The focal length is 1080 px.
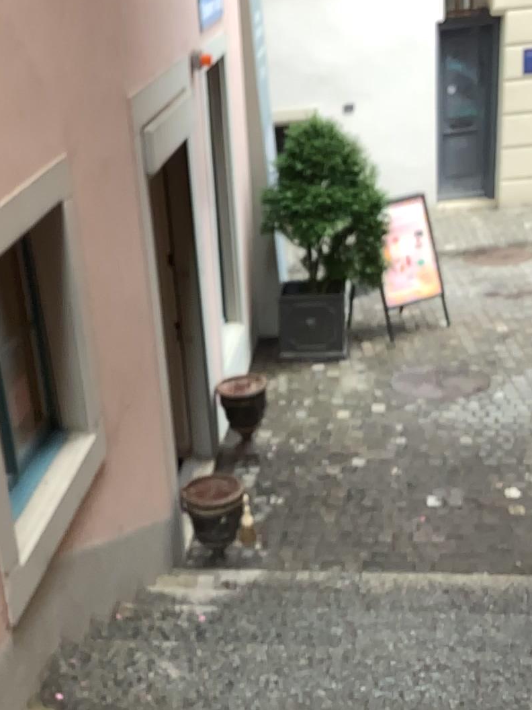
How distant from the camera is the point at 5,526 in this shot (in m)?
3.30

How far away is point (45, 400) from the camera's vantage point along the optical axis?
3.87 meters

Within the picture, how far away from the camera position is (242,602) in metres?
4.45

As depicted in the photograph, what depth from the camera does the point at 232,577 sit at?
4970 mm

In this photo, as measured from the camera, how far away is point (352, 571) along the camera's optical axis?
4956 mm

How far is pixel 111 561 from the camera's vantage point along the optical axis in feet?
15.2

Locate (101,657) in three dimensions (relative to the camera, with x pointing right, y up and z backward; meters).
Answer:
(-0.57, -1.05, -3.72)

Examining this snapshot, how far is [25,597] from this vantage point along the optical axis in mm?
3664

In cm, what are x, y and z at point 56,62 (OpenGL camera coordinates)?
(-76, 106, -391)

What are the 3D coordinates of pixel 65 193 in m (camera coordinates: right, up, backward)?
(-0.72, 0.58, -3.89)

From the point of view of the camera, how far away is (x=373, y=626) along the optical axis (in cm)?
399

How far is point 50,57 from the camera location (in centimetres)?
384
